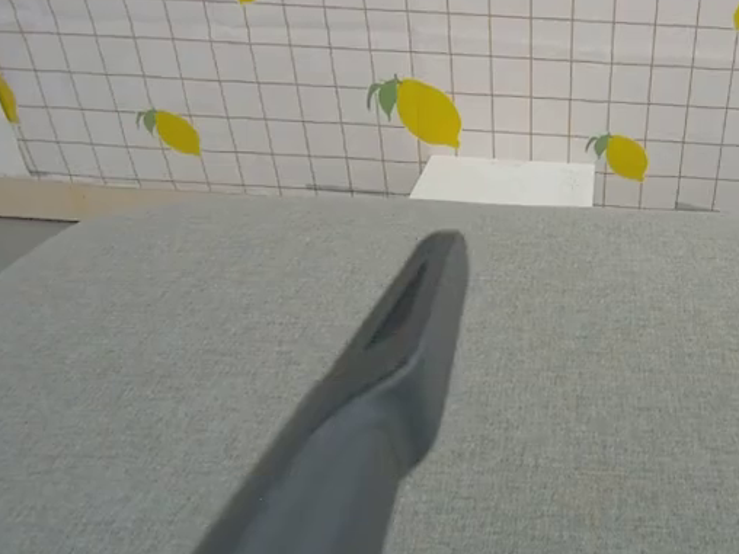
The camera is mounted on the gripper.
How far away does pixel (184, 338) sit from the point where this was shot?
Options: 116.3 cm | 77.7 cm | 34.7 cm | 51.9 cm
34.7 cm
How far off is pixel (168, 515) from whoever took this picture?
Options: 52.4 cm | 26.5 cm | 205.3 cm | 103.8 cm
26.5 cm
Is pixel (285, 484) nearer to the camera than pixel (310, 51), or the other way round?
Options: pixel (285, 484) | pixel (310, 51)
pixel (285, 484)
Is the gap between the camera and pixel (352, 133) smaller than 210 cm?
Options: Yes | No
Yes
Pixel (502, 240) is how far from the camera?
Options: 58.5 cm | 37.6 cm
37.6 cm
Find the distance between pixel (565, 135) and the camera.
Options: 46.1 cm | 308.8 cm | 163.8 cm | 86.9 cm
86.9 cm
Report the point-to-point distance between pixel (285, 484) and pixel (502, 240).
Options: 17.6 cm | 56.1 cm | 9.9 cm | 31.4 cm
31.4 cm
